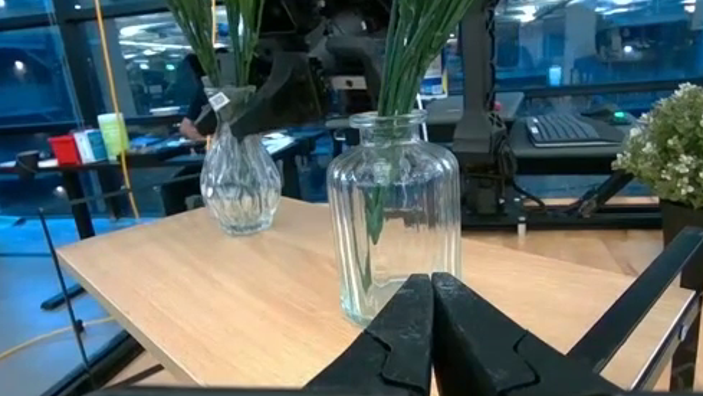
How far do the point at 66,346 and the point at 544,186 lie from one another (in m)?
2.170

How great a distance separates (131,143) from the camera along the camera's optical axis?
8.107ft

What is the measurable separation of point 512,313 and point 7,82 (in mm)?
4518

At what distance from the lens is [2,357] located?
2075 millimetres

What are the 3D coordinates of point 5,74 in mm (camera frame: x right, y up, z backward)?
(-2634, 937, -3710)

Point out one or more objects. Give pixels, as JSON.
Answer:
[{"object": "ribbed glass vase", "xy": [391, 213]}]

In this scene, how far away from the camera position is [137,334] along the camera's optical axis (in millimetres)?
252

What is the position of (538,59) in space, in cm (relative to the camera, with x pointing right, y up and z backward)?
(129.2, 95.1, -317.0)

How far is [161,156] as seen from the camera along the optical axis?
7.150ft

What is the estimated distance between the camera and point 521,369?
0.060m

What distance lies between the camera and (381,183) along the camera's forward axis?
20.6 cm

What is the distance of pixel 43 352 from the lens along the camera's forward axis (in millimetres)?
2084

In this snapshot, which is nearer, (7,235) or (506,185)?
(506,185)

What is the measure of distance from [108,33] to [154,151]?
2009 millimetres

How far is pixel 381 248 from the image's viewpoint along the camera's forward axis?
0.215m

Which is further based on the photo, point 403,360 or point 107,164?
point 107,164

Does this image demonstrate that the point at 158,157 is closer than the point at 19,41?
Yes

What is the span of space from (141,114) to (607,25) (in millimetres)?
3450
